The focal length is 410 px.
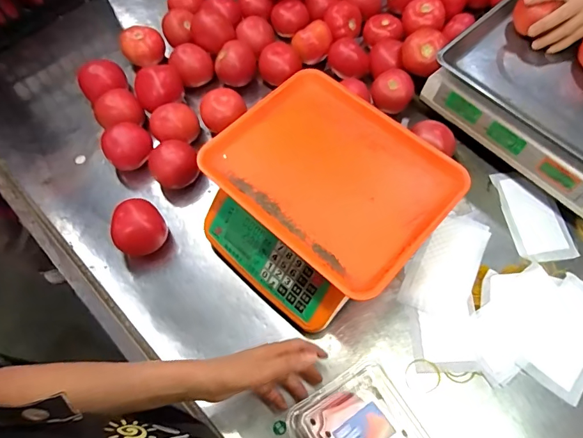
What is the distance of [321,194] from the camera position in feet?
1.785

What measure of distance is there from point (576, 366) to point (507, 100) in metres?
0.385

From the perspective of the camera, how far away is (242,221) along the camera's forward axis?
1.898ft

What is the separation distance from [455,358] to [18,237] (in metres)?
1.071

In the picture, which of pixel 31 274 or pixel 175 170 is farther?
pixel 31 274

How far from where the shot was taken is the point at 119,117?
72.8 cm

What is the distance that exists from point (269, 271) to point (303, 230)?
86 millimetres

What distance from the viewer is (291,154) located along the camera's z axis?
0.568 metres

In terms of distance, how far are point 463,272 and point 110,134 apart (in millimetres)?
577

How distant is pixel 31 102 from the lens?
0.984m

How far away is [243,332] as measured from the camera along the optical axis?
577 millimetres

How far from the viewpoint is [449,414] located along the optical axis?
51.1cm

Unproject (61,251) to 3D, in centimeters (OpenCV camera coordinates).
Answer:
(-33.7, 4.9, 63.5)

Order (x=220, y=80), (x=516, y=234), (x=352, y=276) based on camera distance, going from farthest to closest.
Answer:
(x=220, y=80), (x=516, y=234), (x=352, y=276)

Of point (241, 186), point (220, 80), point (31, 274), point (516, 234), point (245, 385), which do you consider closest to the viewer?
point (245, 385)

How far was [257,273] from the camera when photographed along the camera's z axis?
0.569 metres

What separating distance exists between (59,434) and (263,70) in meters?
0.653

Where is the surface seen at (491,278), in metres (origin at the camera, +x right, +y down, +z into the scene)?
(0.284, 0.085, 0.558)

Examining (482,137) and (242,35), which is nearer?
(482,137)

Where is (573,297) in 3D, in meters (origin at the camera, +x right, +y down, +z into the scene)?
(0.398, 0.111, 0.546)

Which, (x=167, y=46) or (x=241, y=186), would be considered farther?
(x=167, y=46)

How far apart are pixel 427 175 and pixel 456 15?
416 millimetres

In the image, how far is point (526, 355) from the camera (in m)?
0.519
